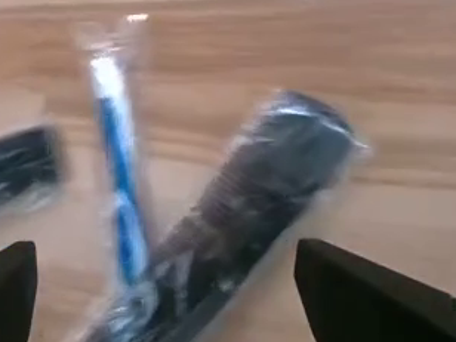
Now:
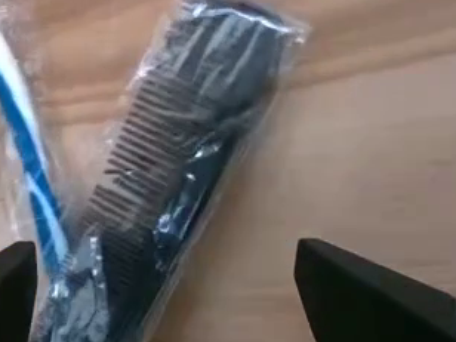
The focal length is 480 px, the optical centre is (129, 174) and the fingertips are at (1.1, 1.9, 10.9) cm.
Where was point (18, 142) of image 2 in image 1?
[113, 163]
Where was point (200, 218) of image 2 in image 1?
[262, 259]
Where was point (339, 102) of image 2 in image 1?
[385, 202]
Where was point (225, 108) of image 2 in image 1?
[299, 186]
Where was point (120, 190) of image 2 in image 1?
[203, 225]
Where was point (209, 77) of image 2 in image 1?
[292, 160]
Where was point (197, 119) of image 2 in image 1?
[275, 189]
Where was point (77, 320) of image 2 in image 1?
[153, 318]
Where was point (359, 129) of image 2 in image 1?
[395, 224]
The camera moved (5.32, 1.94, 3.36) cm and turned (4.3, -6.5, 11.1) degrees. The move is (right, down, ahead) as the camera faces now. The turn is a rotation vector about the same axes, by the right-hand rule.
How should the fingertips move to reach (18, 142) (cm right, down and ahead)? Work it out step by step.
In image 1: (113, 163)
Lens distortion: small
Corrected for the turn = (113, 163) rotated by (-4.3, 6.5, -11.1) degrees = (169, 197)
Parallax in x = 169 − 18 = 151 px
Pixels from centre = 169 − 129 = 40 px
Depth = (focal length × move right − pixels from centre × move ahead) / parallax = (480 × 5.32 − 40 × 3.36) / 151 = (2553.6 − 134.4) / 151 = 2419.2 / 151 = 16.0 cm
Right of the camera = (x − centre x) × depth / focal length = (18 − 129) × 16.0 / 480 = -3.7 cm
Down from the camera = (y − centre y) × depth / focal length = (142 − 174) × 16.0 / 480 = -1.1 cm
Offset = (right, down, depth) − fingertips = (-3.7, -1.1, 16.0) − (1.1, 1.9, 10.9) = (-4.8, -3.0, 5.1) cm
Would closing now pinch that exact spot? no
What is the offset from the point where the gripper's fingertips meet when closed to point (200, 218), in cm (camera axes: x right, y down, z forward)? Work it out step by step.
In image 1: (262, 259)
Lens distortion: small
Corrected for the turn = (262, 259) rotated by (-4.3, 6.5, -11.1) degrees = (344, 266)
Parallax in x = 344 − 200 = 144 px
Pixels from centre = 344 − 129 = 215 px
Depth = (focal length × move right − pixels from centre × move ahead) / parallax = (480 × 5.32 − 215 × 3.36) / 144 = (2553.6 − 722.4) / 144 = 1831.2 / 144 = 12.7 cm
Right of the camera = (x − centre x) × depth / focal length = (200 − 129) × 12.7 / 480 = 1.9 cm
Down from the camera = (y − centre y) × depth / focal length = (218 − 174) × 12.7 / 480 = 1.2 cm
Offset = (right, down, depth) − fingertips = (1.9, 1.2, 12.7) − (1.1, 1.9, 10.9) = (0.8, -0.7, 1.8) cm
Would closing now pinch that exact spot? no
